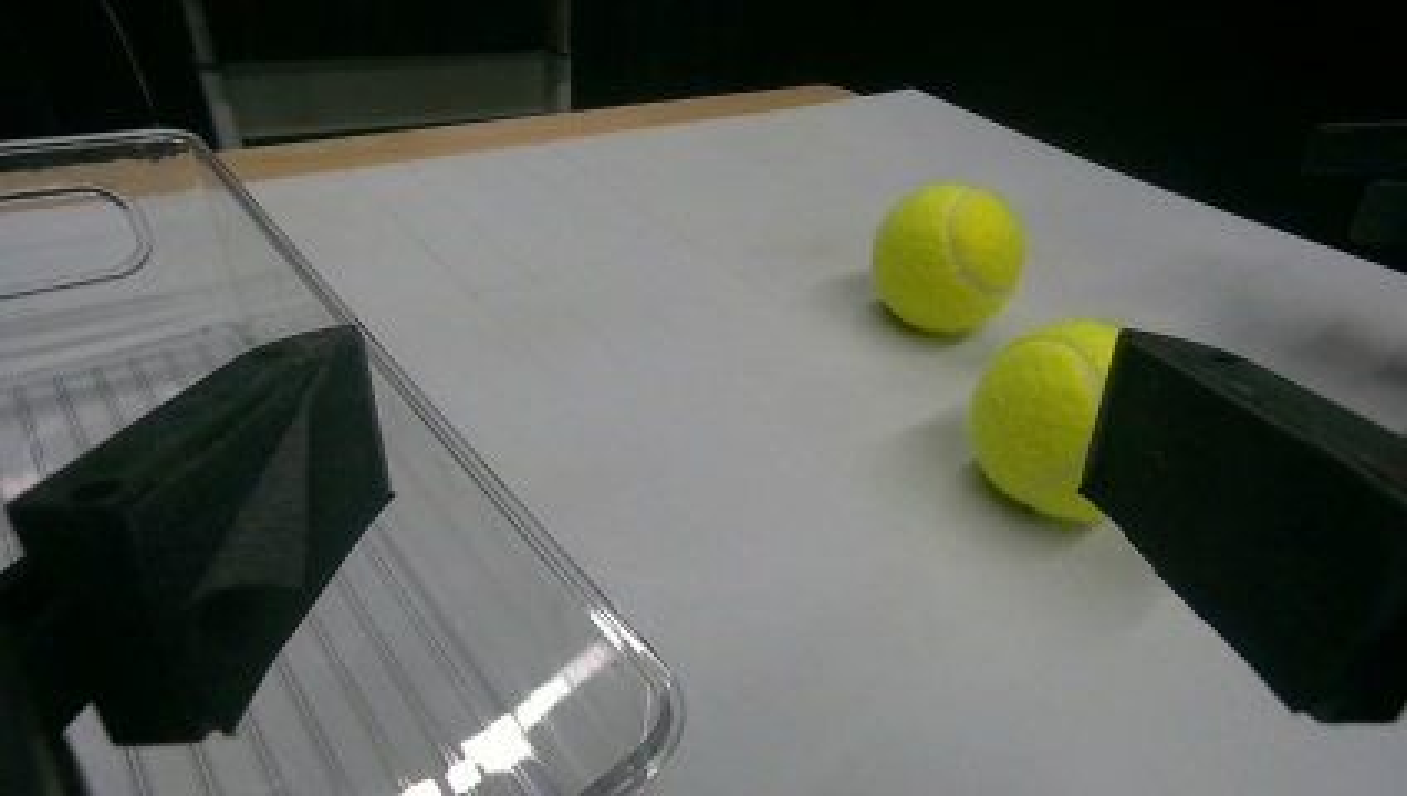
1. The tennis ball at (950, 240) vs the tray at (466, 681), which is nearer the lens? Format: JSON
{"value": "tray"}
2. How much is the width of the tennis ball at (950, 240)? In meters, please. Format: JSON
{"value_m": 0.063}
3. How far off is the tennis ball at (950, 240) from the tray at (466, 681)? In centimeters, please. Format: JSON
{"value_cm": 24.4}
